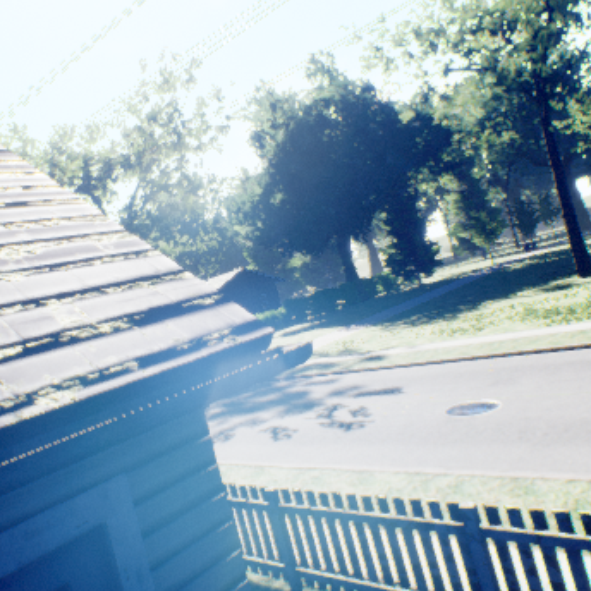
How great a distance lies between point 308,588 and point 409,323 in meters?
25.3

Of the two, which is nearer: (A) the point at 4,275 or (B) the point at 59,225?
(A) the point at 4,275

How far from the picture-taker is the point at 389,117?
5681 cm

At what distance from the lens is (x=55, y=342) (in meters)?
2.61

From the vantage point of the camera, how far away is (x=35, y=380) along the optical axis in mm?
2326

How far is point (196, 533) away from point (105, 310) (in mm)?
1322

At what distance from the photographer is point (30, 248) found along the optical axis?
11.1 feet

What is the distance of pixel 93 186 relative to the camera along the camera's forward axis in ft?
127

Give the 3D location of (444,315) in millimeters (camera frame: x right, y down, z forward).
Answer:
(7783, 997, 31611)

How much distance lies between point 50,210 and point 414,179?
7602 cm

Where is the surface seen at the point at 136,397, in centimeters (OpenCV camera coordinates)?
(-80, 50, 265)

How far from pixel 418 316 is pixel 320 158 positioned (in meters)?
24.2

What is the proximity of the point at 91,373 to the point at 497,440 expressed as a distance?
9817 mm

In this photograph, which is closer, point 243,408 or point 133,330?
point 133,330

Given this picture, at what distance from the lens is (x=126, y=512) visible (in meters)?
2.68

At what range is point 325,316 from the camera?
52.8 metres

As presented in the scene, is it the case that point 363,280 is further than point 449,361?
Yes

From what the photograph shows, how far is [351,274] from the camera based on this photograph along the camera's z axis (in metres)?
62.0

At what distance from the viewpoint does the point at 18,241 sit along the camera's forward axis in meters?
3.43

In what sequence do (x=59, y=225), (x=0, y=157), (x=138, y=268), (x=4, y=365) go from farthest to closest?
(x=0, y=157) → (x=59, y=225) → (x=138, y=268) → (x=4, y=365)

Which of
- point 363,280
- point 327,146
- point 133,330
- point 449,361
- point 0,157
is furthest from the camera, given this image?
point 363,280

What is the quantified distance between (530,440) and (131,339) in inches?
371

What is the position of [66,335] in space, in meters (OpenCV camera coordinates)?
(-1.18, 0.21, 2.69)
